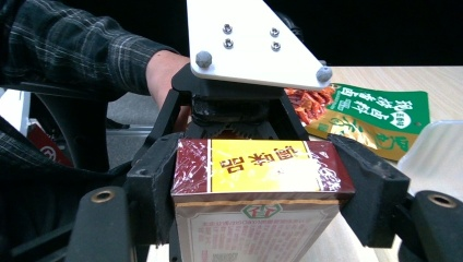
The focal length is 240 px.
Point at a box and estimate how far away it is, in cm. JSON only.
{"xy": [261, 190], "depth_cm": 7.1}
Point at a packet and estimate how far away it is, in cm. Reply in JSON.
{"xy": [380, 117], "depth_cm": 34.0}
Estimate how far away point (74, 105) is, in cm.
38.3
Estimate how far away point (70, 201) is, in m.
0.299
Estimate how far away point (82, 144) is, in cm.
43.3
